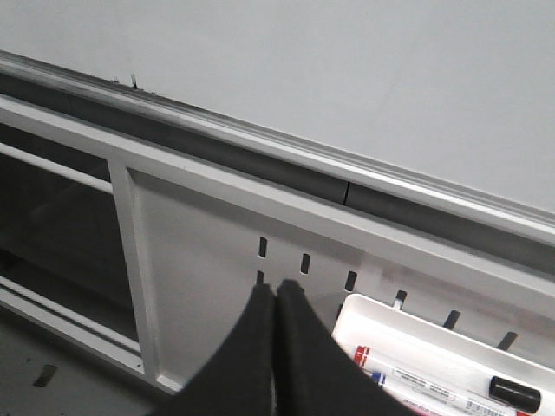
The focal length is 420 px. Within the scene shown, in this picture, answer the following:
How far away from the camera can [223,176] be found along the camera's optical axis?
13.06 inches

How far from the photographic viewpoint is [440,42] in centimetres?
21.8

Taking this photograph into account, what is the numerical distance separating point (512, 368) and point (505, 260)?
10.1cm

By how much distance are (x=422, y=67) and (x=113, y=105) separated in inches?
9.09

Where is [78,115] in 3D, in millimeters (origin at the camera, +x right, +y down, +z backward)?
(-177, -73, -374)

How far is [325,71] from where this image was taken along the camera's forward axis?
0.25 meters

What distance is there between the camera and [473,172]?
250 millimetres

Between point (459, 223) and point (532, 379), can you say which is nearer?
point (459, 223)

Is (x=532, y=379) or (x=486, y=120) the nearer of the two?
(x=486, y=120)

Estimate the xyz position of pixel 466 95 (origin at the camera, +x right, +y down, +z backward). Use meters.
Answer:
(0.099, -0.055, -0.227)

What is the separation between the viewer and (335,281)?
35.6 cm

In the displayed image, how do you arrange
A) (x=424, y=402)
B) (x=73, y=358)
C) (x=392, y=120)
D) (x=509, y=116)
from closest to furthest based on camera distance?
(x=509, y=116) → (x=392, y=120) → (x=424, y=402) → (x=73, y=358)

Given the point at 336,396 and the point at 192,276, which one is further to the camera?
the point at 192,276

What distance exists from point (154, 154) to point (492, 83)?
24.9cm

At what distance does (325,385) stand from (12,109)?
16.59 inches

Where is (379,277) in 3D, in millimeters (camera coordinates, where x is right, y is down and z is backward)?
(77, 62, -334)

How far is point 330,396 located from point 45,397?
1.10m

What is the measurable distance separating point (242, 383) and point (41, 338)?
1.19 meters

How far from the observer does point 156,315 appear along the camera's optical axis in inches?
20.06

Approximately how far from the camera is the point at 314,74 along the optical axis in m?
0.26

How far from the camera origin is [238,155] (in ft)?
1.04

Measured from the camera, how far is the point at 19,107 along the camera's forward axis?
1.281ft

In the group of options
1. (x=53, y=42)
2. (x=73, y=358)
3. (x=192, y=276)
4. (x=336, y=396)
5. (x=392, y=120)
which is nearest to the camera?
(x=336, y=396)
